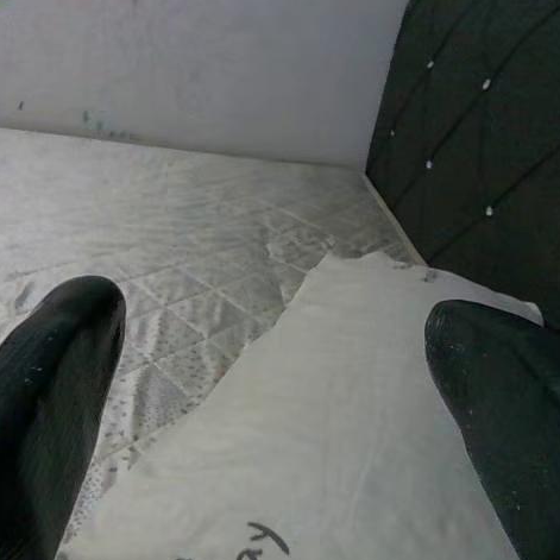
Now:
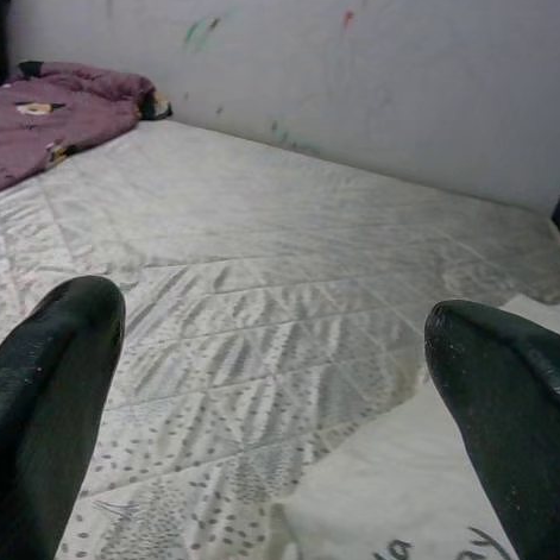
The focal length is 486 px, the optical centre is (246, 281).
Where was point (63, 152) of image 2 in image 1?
out of view
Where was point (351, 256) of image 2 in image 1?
[172, 243]
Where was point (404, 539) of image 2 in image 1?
[186, 555]
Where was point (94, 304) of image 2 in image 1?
on the gripper
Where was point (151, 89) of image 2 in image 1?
out of view
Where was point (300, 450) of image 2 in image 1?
[113, 470]
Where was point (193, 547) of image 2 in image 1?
out of view
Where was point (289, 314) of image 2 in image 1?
hidden
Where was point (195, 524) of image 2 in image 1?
out of view
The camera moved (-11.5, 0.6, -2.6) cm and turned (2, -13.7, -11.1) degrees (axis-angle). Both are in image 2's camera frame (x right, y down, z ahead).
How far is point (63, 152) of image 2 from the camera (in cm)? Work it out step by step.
Same point in image 1: out of view, so can't triangulate
Depth ≈ 117.3 cm
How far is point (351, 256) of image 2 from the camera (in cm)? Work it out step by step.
Same point in image 1: (172, 243)
Lens distortion: small
Without the rotation = (172, 243) rotated by (-2, 13.7, 11.1) degrees = (295, 258)
Disparity in x = 295 − 351 = -56 px
Pixels from centre = 295 − 246 = 49 px
Depth = (focal length × move right − pixels from centre × move ahead) / disparity = (486 × (-11.5) − 49 × (-2.6)) / (-56) = (-5589 − (-127.4)) / (-56) = -5461.6 / (-56) = 97.5 cm
